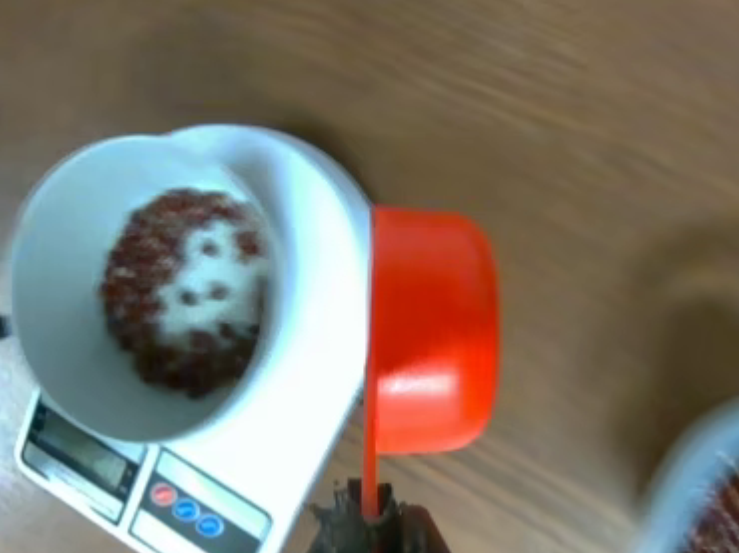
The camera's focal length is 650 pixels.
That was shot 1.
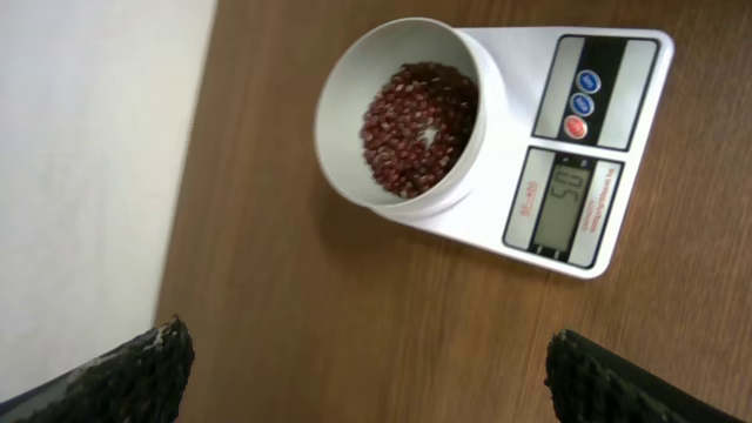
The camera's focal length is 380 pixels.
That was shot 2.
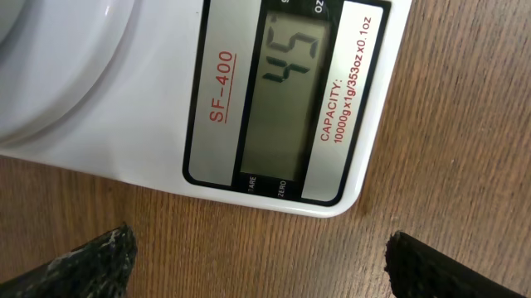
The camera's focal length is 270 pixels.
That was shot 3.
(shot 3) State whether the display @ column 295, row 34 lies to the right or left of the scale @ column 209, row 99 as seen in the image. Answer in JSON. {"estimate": "right"}
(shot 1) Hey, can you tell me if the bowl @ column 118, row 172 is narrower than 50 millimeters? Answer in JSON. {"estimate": false}
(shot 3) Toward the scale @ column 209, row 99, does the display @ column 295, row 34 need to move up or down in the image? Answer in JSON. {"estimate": "down"}
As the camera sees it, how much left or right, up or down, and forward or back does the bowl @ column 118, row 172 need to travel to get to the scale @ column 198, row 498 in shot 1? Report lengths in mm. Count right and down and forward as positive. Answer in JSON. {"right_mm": 19, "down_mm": 151, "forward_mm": 50}
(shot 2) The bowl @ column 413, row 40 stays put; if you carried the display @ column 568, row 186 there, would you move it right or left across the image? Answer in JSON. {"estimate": "left"}
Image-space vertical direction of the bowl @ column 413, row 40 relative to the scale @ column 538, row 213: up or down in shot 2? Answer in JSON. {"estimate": "up"}
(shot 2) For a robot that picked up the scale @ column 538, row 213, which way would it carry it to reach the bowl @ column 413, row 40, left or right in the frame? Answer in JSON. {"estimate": "left"}
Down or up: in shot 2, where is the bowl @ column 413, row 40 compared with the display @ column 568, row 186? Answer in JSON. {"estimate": "up"}
